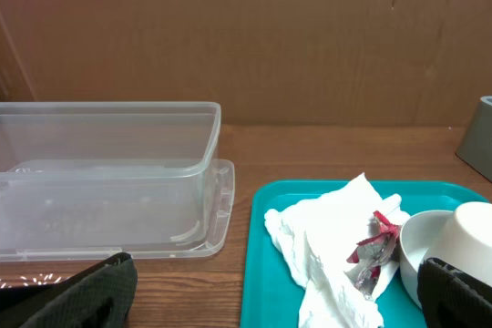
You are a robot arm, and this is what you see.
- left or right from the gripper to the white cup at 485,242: right
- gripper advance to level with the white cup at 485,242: 9.8 cm
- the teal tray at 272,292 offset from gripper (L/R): left by 0.6 cm
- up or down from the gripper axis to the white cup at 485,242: down
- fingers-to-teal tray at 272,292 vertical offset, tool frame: down by 15.1 cm
